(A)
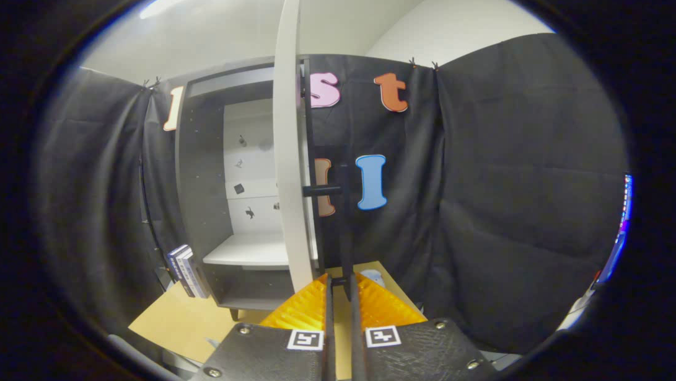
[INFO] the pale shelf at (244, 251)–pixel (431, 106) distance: 50.9 in
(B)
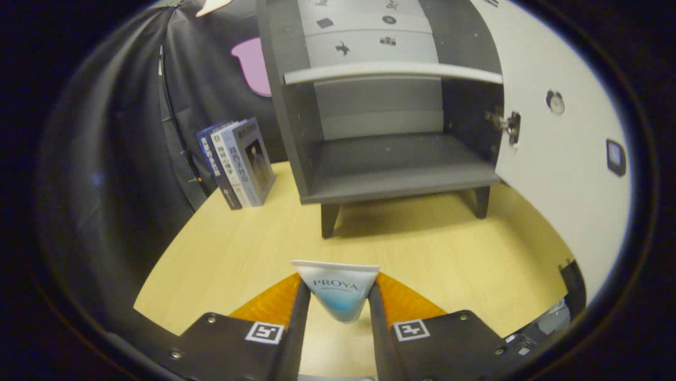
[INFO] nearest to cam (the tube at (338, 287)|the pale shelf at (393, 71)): the tube
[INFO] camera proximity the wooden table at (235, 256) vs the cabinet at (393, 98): the wooden table
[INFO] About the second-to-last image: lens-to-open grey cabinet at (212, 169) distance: 24.8 in
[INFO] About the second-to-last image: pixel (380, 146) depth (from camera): 41.5 in
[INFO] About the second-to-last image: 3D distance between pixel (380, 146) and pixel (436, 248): 32.4 in
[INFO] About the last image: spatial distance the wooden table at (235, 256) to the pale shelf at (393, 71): 19.0 in
